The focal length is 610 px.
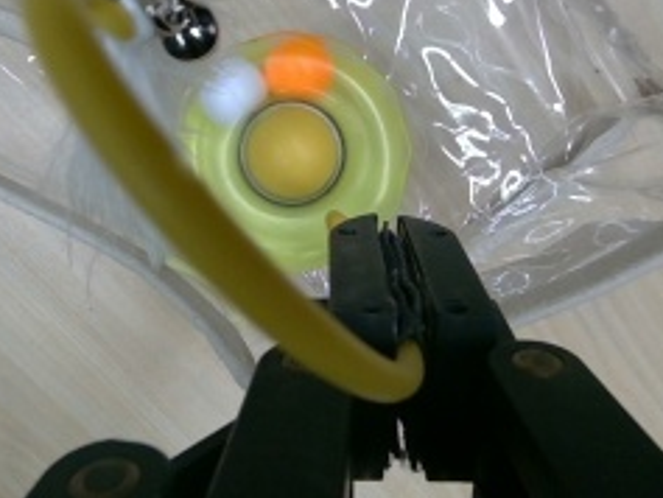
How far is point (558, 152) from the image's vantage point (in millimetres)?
321

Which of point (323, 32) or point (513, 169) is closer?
point (323, 32)

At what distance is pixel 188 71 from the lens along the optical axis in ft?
0.916

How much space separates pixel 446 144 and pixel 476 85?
1.31 inches

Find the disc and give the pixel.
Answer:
(292,158)

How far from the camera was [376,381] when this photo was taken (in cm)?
7.1

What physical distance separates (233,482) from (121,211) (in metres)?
0.264

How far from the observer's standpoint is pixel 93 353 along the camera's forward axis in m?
0.316

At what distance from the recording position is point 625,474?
5.4 cm

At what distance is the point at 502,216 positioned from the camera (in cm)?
32.1

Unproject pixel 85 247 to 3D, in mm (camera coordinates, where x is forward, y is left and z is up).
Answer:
(300, 121, 1)

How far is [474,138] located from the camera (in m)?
0.313

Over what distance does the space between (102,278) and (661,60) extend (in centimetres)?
31.2

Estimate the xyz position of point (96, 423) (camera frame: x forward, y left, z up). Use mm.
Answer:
(326, 124, -93)

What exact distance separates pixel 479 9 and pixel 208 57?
0.135 m

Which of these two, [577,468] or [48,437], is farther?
[48,437]

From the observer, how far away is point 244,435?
62 mm

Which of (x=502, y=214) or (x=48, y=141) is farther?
(x=502, y=214)
